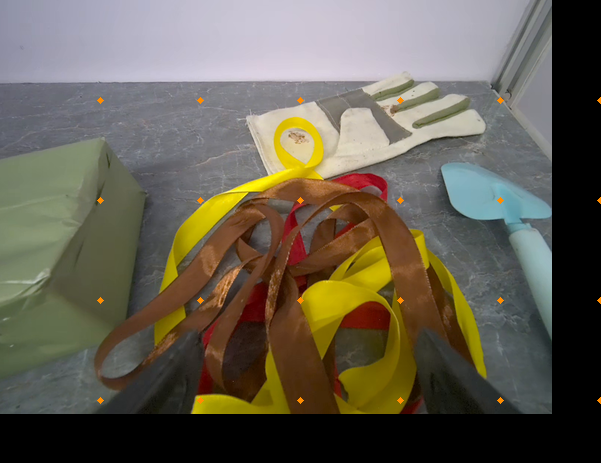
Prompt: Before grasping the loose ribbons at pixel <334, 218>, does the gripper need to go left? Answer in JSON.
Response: {"result": false}

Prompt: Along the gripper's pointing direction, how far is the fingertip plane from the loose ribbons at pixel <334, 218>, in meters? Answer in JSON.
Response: {"result_m": 0.113}

